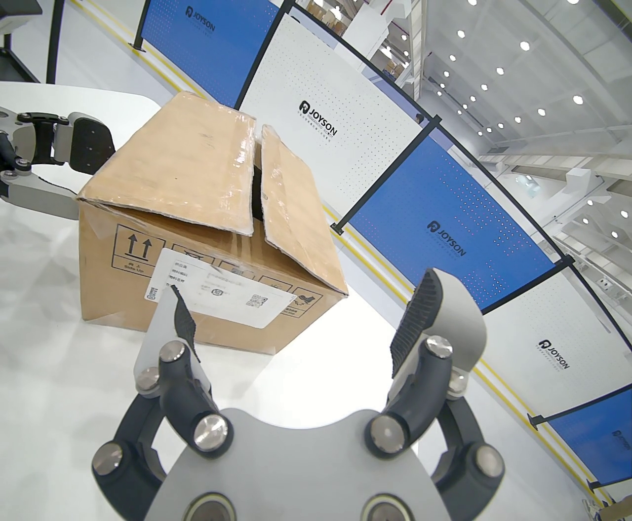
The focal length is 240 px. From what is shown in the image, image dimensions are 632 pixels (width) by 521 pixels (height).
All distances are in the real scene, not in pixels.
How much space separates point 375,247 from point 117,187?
2240mm

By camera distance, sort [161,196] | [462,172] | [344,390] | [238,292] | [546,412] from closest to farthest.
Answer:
[161,196], [238,292], [344,390], [462,172], [546,412]

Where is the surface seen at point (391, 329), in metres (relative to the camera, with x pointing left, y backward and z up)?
(-0.196, -0.602, -0.161)

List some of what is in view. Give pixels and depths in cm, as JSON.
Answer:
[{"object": "white shipping label", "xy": [216, 291], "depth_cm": 24.6}, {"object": "box", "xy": [197, 162], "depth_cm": 25.2}]

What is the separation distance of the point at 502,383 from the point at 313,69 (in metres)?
3.37

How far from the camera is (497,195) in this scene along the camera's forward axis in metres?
1.76

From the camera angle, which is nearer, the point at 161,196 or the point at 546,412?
the point at 161,196

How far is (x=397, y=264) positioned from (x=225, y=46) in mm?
2562

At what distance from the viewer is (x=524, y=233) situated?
5.813 feet

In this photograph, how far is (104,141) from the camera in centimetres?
23.9

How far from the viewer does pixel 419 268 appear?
7.211 ft

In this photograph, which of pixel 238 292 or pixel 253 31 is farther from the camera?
pixel 253 31

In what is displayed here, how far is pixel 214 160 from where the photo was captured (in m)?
0.27

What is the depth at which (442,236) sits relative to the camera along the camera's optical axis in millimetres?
2016

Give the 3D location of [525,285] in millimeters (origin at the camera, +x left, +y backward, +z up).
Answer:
(-1751, -1907, -151)

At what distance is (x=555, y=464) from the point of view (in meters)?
2.11

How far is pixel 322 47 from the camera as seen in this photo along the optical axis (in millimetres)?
1761

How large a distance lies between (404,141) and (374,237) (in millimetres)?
850
